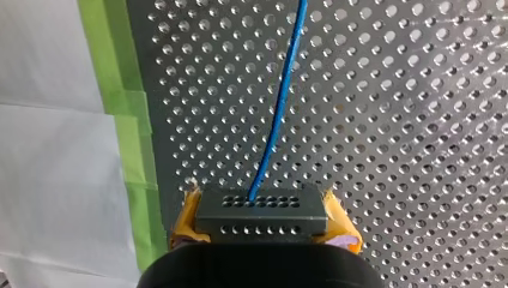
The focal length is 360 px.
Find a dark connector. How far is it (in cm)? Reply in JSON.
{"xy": [261, 208], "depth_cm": 11.7}
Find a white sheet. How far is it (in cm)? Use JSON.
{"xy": [54, 149], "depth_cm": 42.8}
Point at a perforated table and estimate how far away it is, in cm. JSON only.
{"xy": [406, 120], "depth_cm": 32.3}
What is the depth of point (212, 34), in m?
0.330
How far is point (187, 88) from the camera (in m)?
0.355
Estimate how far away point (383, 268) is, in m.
0.390
